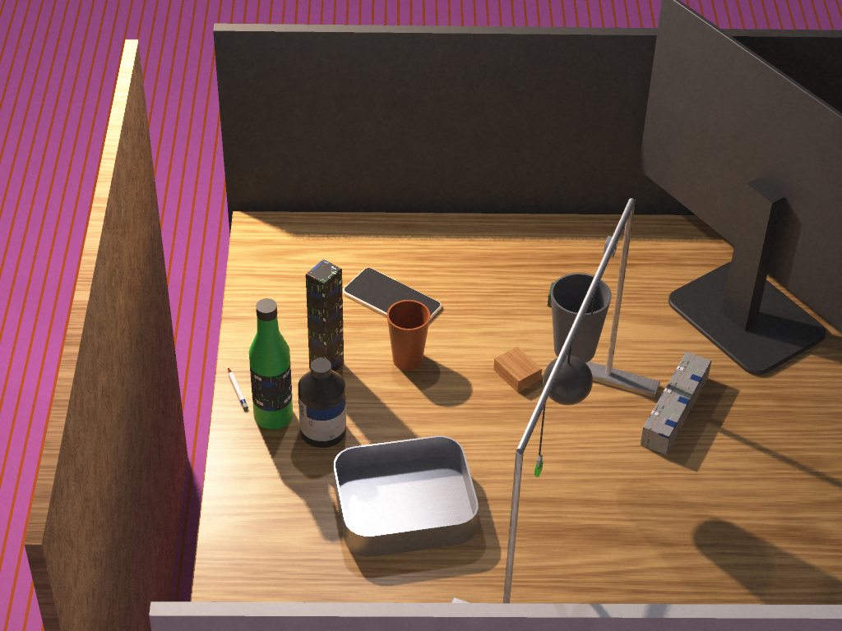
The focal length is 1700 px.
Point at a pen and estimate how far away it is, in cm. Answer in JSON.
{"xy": [238, 389], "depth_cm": 261.4}
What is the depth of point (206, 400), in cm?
350.0
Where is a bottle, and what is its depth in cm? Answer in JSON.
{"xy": [270, 370], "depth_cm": 247.7}
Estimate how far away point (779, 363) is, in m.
2.675
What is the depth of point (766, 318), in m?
2.744
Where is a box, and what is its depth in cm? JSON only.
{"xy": [325, 313], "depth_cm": 254.4}
